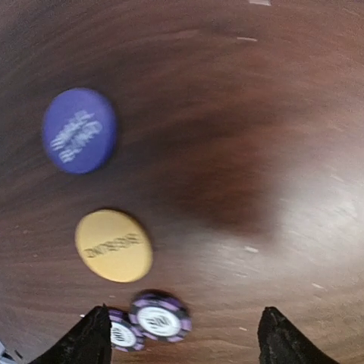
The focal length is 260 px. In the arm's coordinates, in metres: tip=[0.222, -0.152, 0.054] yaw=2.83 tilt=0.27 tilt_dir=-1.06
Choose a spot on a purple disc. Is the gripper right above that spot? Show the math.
Purple disc: pixel (79, 130)
Spot straight below the gripper: (201, 263)
Offset right in the image ≈ -0.067 m
Offset up in the image ≈ 0.074 m
Image right, in the arm's axes = (cos(yaw), sin(yaw)) = (cos(2.83), sin(2.83)) = (-0.952, 0.307)
Image up, in the arm's axes = (-sin(yaw), cos(yaw)) = (-0.307, -0.952)
Move = offset right × image right + offset up × image up = -0.067 × (-0.952, 0.307) + 0.074 × (-0.307, -0.952) = (0.041, -0.091) m
Goal = tip + move = (0.222, -0.152) + (0.041, -0.091) = (0.263, -0.243) m
Length of the move = √(0.041² + (-0.091)²) = 0.100 m
Lined up (within 0.02 m)? 0.100 ≥ 0.02, so no
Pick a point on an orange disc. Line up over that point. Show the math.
Orange disc: pixel (114, 246)
Spot straight below the gripper: (201, 263)
Offset right in the image ≈ -0.052 m
Offset up in the image ≈ 0.007 m
Image right, in the arm's axes = (cos(yaw), sin(yaw)) = (cos(2.83), sin(2.83)) = (-0.952, 0.307)
Image up, in the arm's axes = (-sin(yaw), cos(yaw)) = (-0.307, -0.952)
Move = offset right × image right + offset up × image up = -0.052 × (-0.952, 0.307) + 0.007 × (-0.307, -0.952) = (0.047, -0.023) m
Goal = tip + move = (0.222, -0.152) + (0.047, -0.023) = (0.269, -0.175) m
Length of the move = √(0.047² + (-0.023)²) = 0.052 m
Lined up before the move (within 0.02 m)? 0.052 ≥ 0.02, so no
